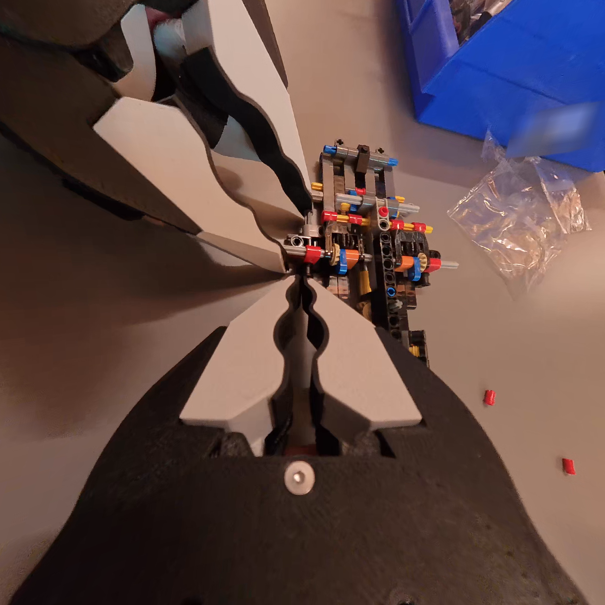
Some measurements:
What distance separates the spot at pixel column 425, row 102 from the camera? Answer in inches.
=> Roughly 8.4 inches
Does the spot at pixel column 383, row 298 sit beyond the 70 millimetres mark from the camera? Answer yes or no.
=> Yes
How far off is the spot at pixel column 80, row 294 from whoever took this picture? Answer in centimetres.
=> Roughly 12.5 centimetres
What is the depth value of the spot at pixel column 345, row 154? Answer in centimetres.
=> Roughly 17.4 centimetres
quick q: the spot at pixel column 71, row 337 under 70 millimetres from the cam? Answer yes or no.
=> No
